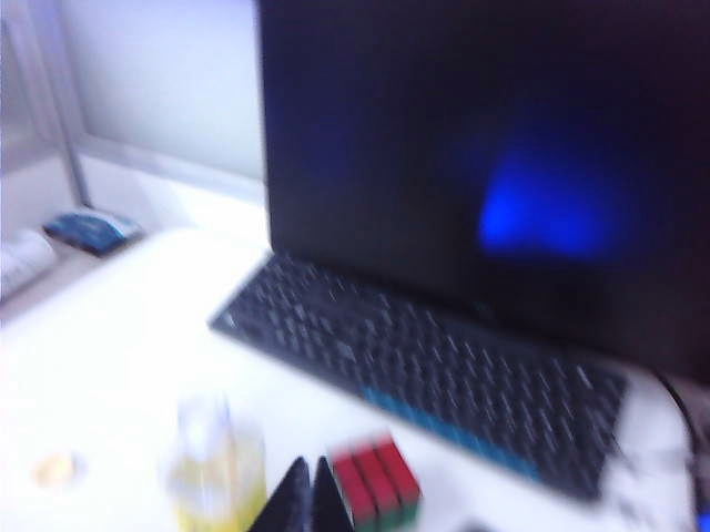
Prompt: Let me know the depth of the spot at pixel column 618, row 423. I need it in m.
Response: I'd estimate 0.473 m.

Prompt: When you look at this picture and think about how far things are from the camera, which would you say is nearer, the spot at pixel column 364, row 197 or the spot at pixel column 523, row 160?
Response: It's the spot at pixel column 523, row 160.

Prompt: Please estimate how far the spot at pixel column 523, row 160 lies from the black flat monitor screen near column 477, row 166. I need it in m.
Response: They're about 0.041 m apart.

